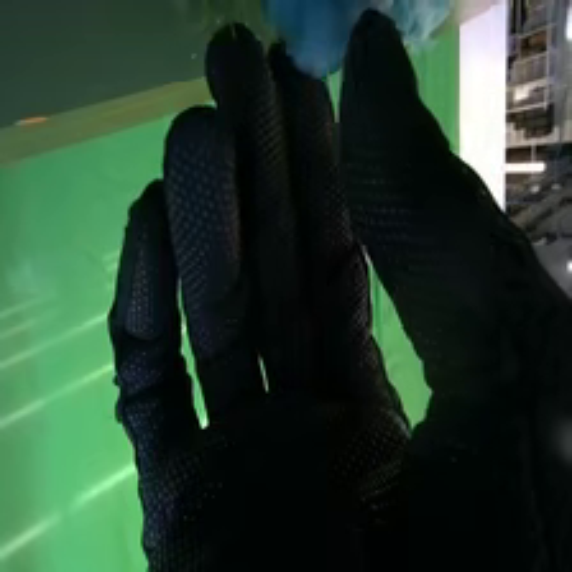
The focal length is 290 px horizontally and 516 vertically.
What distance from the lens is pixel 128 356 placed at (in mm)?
102

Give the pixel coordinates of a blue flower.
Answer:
[325, 29]
